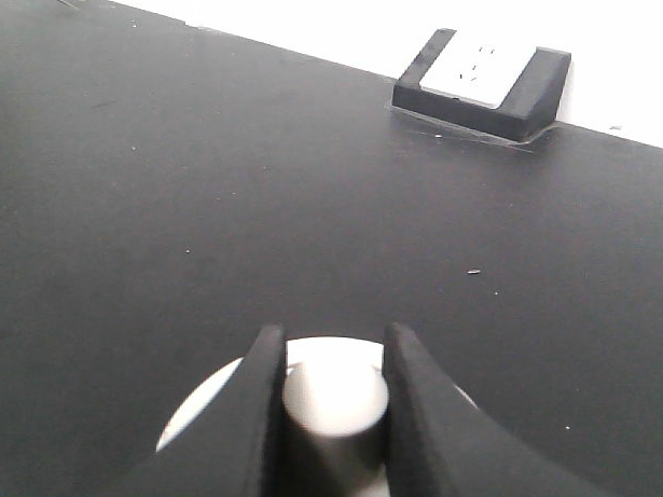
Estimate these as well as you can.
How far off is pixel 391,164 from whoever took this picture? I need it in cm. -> 44.7
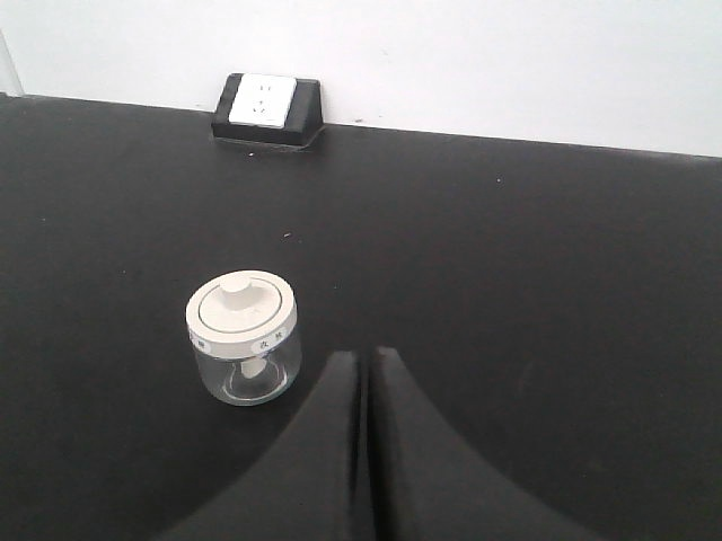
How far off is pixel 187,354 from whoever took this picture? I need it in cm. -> 48.3
